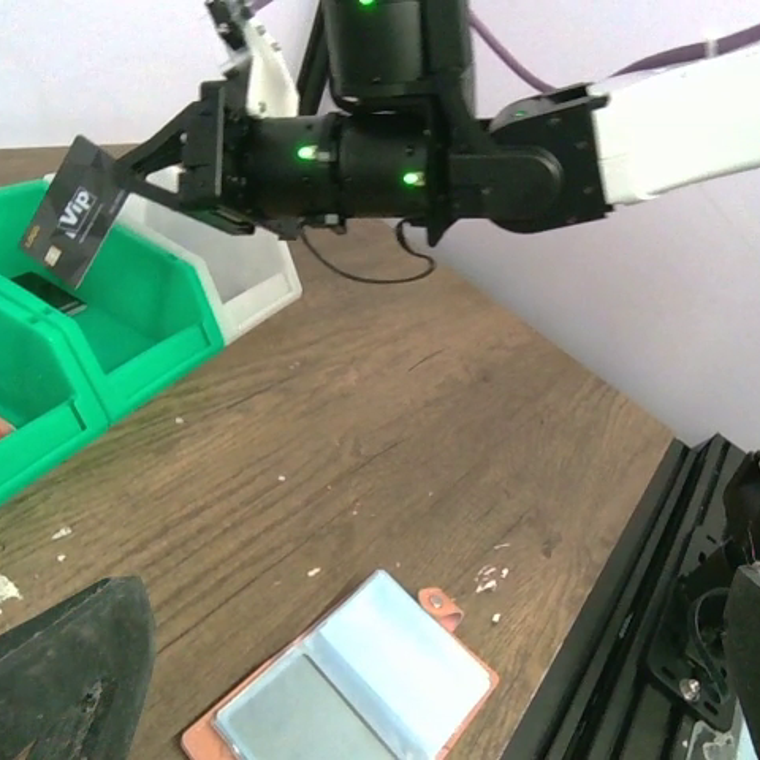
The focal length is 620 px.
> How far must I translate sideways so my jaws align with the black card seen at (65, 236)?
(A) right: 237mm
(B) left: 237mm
(B)
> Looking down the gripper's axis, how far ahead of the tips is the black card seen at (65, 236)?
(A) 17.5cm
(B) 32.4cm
(B)
